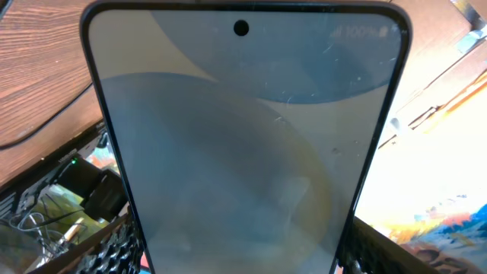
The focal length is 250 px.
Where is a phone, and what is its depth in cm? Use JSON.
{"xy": [246, 87], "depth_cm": 6.6}
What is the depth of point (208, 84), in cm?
6.6
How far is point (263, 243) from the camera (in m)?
0.094
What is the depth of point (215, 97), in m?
0.068
